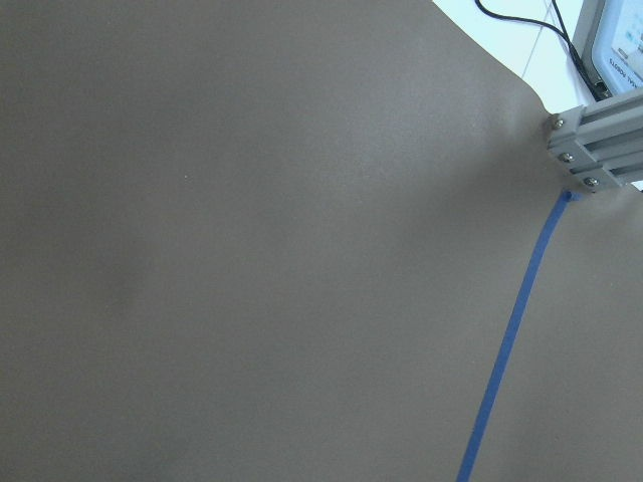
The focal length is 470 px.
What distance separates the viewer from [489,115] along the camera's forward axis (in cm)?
33.0

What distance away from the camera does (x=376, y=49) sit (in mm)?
291

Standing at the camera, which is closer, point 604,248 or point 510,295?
point 510,295

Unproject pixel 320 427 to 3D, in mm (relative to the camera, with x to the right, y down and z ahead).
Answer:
(0, 101, 255)

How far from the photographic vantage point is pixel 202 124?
23.9cm

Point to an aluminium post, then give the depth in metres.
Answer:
(599,152), 0.332 metres

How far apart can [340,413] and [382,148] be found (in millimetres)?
158

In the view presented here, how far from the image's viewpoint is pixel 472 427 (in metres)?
0.301

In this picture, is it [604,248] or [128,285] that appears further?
[604,248]

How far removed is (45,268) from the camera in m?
0.203

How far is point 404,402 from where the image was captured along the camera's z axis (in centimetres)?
28.0

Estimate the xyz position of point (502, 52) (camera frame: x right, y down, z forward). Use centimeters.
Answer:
(19.3, -20.3, 49.6)

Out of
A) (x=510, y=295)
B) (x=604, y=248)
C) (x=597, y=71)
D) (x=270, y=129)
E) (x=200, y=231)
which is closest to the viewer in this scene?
(x=200, y=231)

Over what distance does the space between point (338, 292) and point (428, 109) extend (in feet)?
0.448

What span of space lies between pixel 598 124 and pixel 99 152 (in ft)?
1.019

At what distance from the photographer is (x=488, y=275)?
1.042ft

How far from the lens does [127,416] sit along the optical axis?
0.213 metres

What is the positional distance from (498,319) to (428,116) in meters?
0.145
